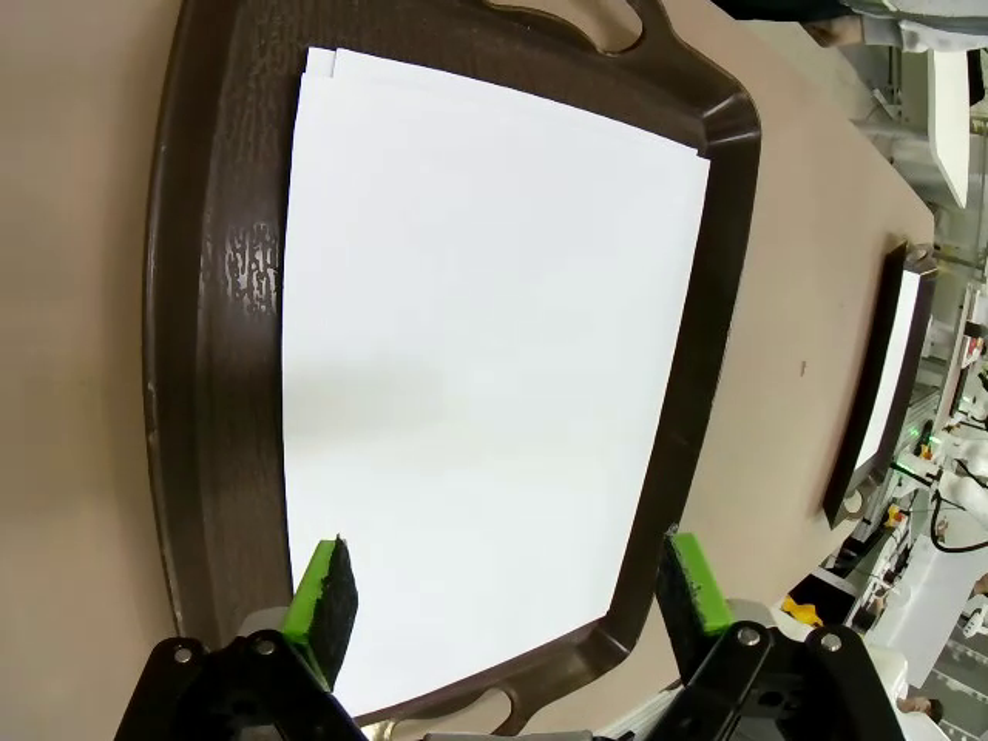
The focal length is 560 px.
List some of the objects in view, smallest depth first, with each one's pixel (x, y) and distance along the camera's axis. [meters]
- brown plastic tray: [212, 328]; 0.166 m
- white paper sheet: [482, 304]; 0.225 m
- white paper sheet: [899, 335]; 0.665 m
- brown plastic tray: [851, 490]; 0.704 m

